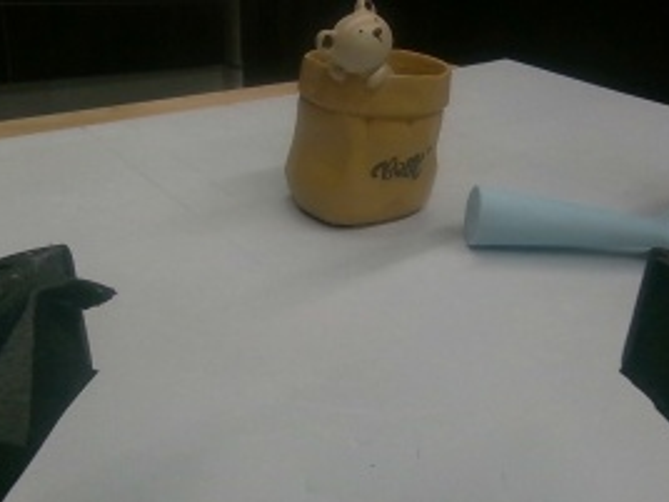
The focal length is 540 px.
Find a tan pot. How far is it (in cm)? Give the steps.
Location: (368, 138)
Edges: (297, 103), (439, 129)
Span in pixels = sqrt((439 - 297)^2 + (129 - 103)^2) = 144 px
Actual span ≈ 10.3 cm
Distance = focal length * actual span / span in pixels = 540 * 10.3 / 144 = 38.6 cm
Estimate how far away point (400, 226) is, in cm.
40.4
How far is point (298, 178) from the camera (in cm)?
40.1
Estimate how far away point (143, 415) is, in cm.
24.5
